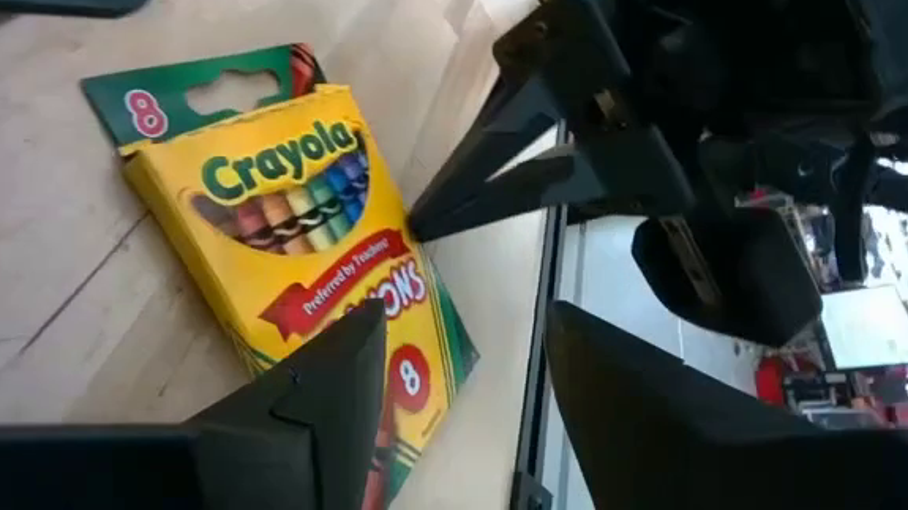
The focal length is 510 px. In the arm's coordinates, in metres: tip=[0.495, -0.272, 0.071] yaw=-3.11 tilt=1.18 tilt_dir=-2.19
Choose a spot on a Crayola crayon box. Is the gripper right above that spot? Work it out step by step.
Crayola crayon box: at (266, 187)
Going straight down, the gripper lands at: (318, 348)
Gap right in the image ≈ -0.030 m
Gap up in the image ≈ 0.030 m
Image right, in the arm's axes = (cos(yaw), sin(yaw)) = (cos(-3.11), sin(-3.11)) = (-1.000, -0.032)
Image up, in the arm's axes = (-sin(yaw), cos(yaw)) = (0.032, -1.000)
Move = gap right * image right + gap up * image up = -0.030 * (-1.000, -0.032) + 0.030 * (0.032, -1.000) = (0.031, -0.029) m
Target = tip + move = (0.495, -0.272) + (0.031, -0.029) = (0.526, -0.301) m
Distance to move = sqrt(0.031^2 + (-0.029)^2) = 0.042 m
Lined up (within 0.02 m)? 0.042 >= 0.02, so no
